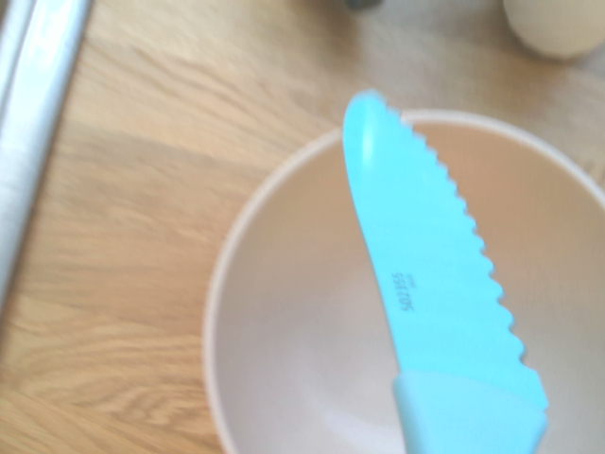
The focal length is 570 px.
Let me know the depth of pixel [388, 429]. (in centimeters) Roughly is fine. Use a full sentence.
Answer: In this image, the depth of pixel [388, 429] is roughly 31 cm.
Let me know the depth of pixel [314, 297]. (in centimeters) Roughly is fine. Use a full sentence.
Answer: In this image, the depth of pixel [314, 297] is roughly 30 cm.
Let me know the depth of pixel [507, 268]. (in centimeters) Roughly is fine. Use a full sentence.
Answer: In this image, the depth of pixel [507, 268] is roughly 30 cm.
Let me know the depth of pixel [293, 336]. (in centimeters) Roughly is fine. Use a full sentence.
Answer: In this image, the depth of pixel [293, 336] is roughly 30 cm.
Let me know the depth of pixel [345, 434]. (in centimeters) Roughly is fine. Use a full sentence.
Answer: In this image, the depth of pixel [345, 434] is roughly 30 cm.
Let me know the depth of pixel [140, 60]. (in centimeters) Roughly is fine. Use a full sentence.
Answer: In this image, the depth of pixel [140, 60] is roughly 32 cm.
